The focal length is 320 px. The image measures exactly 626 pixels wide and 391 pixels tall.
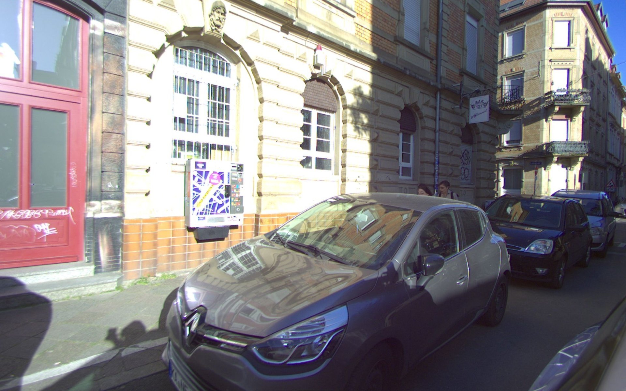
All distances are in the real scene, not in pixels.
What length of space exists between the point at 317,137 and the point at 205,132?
277 centimetres

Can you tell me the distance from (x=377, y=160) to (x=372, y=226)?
15.4ft

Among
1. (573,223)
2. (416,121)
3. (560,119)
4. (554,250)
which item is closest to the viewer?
(554,250)

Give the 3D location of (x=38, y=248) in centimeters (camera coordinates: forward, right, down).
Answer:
(431, -360, 73)

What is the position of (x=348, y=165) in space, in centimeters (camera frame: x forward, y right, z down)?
(772, 94, -60)

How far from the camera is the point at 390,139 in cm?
867

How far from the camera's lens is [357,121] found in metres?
7.87

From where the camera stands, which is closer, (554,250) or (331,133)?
(554,250)

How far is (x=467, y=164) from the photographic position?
12148mm

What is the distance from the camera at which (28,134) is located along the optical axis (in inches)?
166

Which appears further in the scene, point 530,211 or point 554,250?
point 530,211

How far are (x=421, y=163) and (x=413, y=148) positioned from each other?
53 cm

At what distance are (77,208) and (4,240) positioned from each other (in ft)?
2.77

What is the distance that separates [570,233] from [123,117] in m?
7.47

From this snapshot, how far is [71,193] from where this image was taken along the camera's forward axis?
454 cm

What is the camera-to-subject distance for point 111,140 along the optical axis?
459 cm

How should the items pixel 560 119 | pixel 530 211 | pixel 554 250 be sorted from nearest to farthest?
1. pixel 554 250
2. pixel 530 211
3. pixel 560 119

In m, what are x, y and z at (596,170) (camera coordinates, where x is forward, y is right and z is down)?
(26.82, 23.83, -1.73)

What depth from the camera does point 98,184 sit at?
4.57 metres

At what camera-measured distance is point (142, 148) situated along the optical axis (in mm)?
4694

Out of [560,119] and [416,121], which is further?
[560,119]

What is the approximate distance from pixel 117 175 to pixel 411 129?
26.7 ft

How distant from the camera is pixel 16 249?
4.16m
